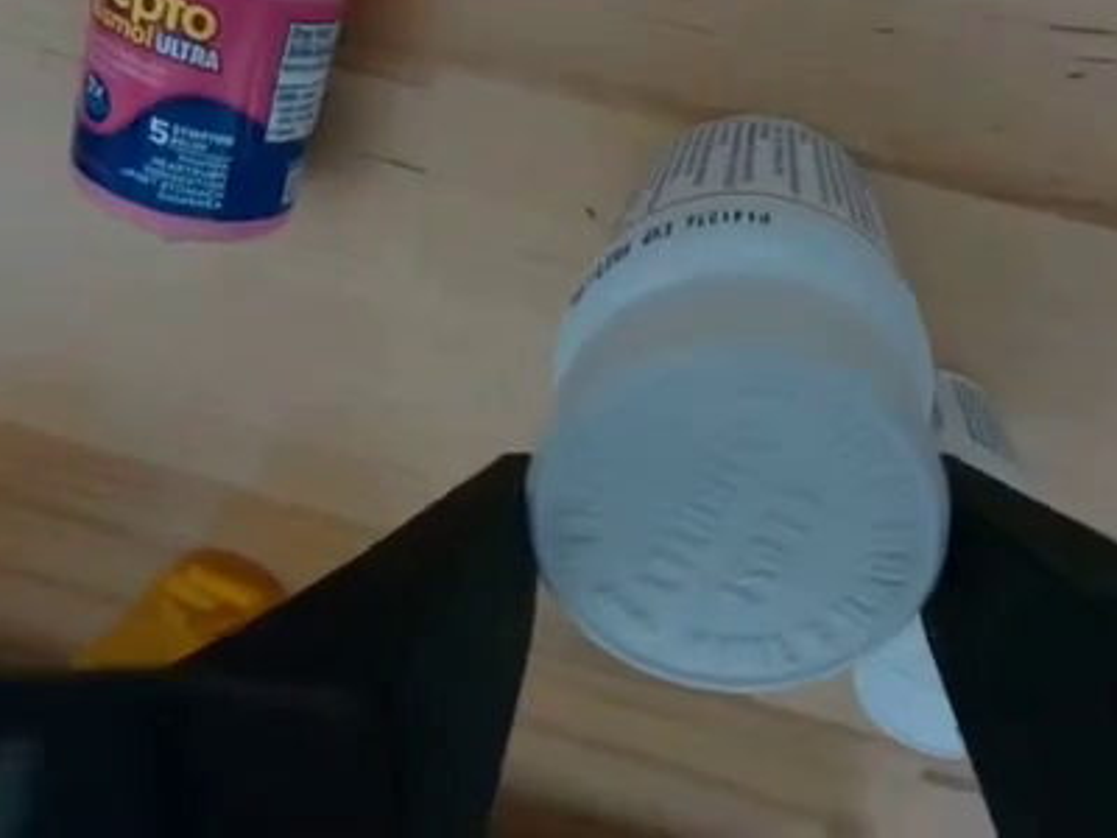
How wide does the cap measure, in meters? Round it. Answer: 0.04
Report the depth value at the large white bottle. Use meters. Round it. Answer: 0.09
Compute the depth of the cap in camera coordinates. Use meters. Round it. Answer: 0.09
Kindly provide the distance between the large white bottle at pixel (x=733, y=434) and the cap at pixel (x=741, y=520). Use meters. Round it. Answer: 0.01
